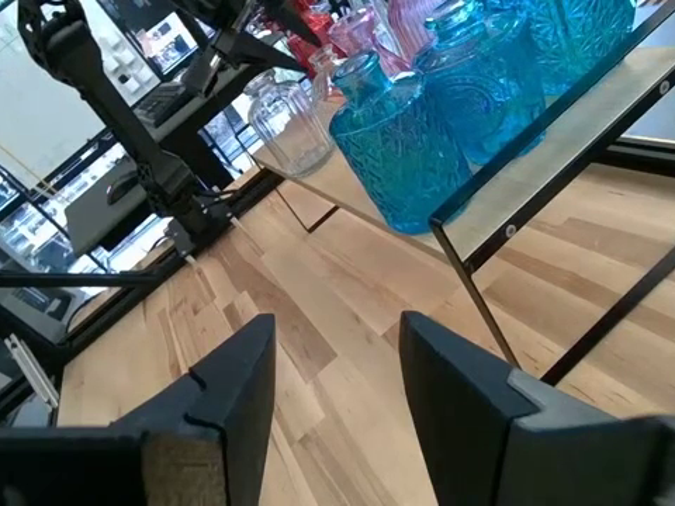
Query: Find the gripper displacement, left-right and up-down in the camera view, that aligns it with the smaller teal vase seen at (x=397, y=145).
Result: I'd say 1.8 inches right and 0.9 inches up.
Query: Find the gripper displacement, left-right and up-down in the camera view, that aligns it with the small teal vase seen at (x=476, y=65).
Result: I'd say 3.4 inches right and 2.6 inches up.
Query: Still short of the smaller teal vase seen at (x=397, y=145) after the jaws advance 3.5 inches straight ahead? Write 1 for yes and 0 for no.
Result: 1
Query: How far should the end effector advance along its axis to be level with the small teal vase seen at (x=476, y=65)?
Result: 6.7 inches forward.
